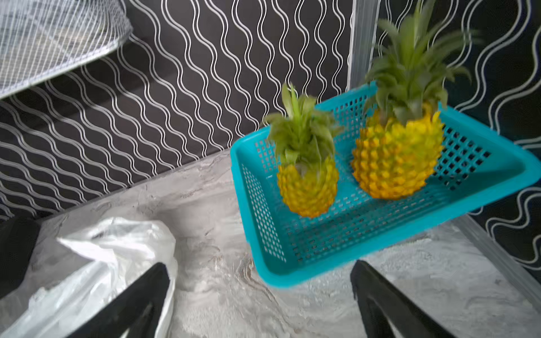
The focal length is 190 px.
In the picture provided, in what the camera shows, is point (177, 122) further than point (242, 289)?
Yes

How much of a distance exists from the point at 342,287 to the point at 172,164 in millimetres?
528

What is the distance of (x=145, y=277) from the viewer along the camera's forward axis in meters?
0.078

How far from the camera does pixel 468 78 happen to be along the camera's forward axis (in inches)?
9.60

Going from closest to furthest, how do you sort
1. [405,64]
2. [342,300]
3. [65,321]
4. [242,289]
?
[405,64] < [342,300] < [242,289] < [65,321]

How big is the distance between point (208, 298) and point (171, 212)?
21.0 centimetres

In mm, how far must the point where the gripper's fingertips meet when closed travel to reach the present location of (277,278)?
138

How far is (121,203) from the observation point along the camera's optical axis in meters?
0.512

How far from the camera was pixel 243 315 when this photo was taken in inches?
11.39

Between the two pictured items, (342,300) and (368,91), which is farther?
(368,91)

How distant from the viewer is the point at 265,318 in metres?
0.280

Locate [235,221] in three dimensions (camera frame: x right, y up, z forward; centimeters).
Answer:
(-5.7, -10.7, 39.2)

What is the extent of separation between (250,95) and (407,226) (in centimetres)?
42.0

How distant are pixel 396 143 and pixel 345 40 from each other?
0.325 meters

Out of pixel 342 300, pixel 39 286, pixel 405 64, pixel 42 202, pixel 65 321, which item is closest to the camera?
pixel 405 64

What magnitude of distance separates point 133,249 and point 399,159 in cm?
42.0

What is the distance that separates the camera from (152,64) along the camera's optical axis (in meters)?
0.418

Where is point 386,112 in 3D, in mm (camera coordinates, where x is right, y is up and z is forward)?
(156, 63, 238)

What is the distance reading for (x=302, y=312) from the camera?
275 mm

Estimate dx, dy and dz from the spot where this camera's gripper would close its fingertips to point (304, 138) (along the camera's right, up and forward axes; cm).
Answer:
(5.0, 8.2, 13.3)

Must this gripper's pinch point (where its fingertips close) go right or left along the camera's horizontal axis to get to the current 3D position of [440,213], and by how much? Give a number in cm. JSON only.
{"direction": "right", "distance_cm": 19.7}

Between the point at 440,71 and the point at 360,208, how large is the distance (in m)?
0.215

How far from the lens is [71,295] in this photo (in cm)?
37.7

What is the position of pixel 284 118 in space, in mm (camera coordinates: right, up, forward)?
(26, 54, 232)

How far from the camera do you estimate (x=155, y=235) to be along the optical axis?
32.3cm

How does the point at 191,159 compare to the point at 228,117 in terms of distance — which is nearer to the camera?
the point at 228,117

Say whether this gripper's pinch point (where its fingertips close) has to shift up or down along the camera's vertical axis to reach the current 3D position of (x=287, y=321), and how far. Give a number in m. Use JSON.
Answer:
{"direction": "down", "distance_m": 0.159}
